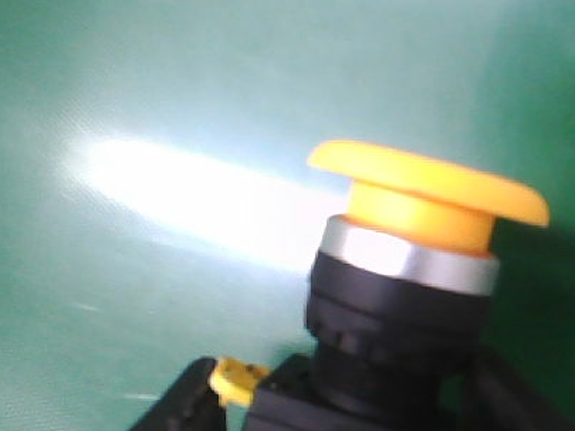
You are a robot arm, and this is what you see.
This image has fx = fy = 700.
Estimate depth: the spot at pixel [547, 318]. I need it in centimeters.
15.1 cm
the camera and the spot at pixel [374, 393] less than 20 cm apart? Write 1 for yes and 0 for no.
1
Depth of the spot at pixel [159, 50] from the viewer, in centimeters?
17.0 cm
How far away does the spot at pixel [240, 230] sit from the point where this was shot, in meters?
0.165 m
